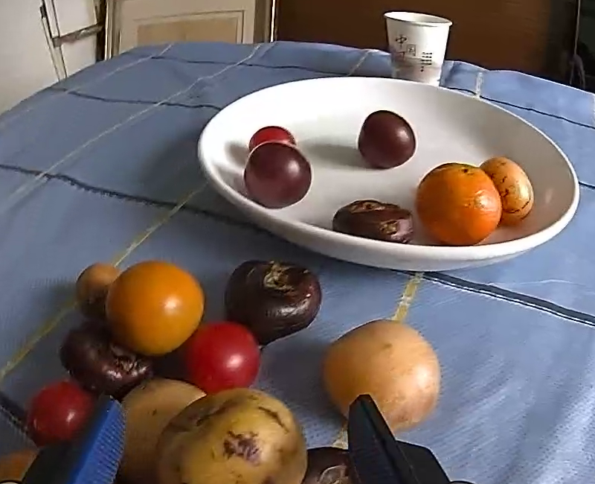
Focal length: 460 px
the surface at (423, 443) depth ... 0.164 m
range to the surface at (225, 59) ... 0.602 m
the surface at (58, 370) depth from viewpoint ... 0.190 m
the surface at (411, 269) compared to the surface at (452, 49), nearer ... The surface at (411, 269)
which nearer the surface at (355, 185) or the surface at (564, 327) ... The surface at (564, 327)
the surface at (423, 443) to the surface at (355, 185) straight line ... 0.185 m
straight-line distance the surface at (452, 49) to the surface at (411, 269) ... 1.175 m
